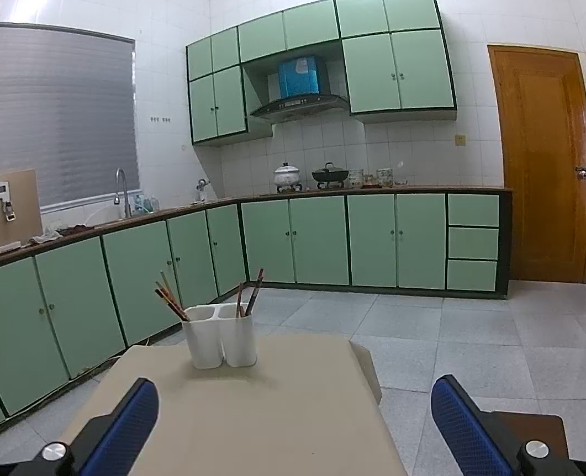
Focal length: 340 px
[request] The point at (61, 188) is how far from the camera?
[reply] About 1.911 m.
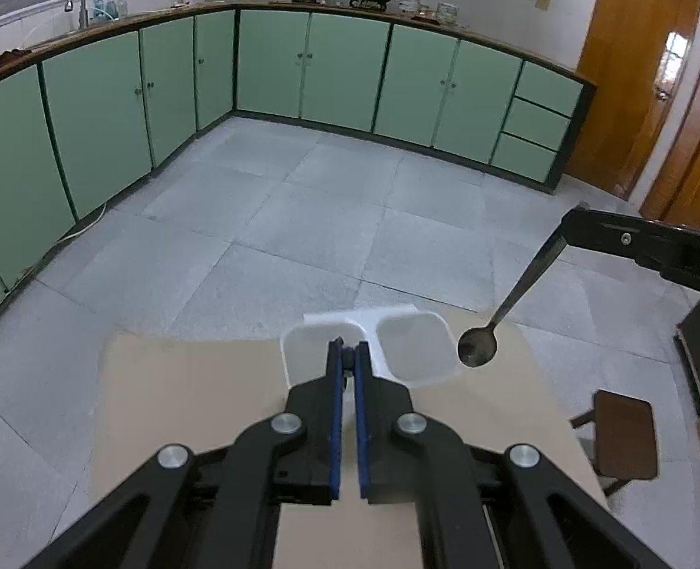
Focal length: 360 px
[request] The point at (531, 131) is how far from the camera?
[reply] About 1.757 m.
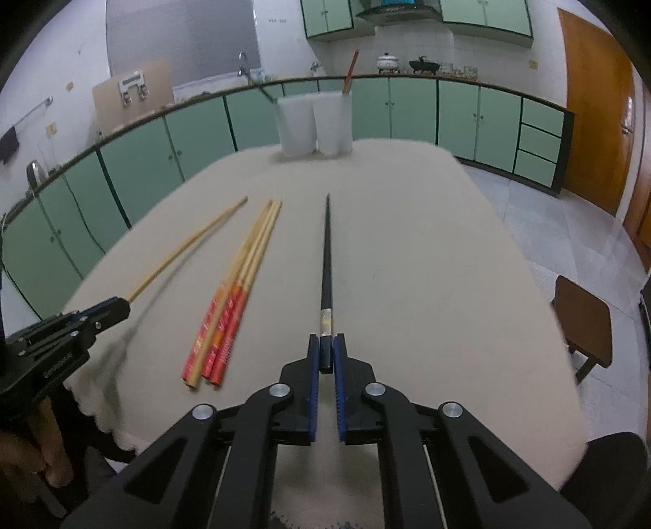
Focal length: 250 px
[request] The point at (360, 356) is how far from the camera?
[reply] About 0.145 m.
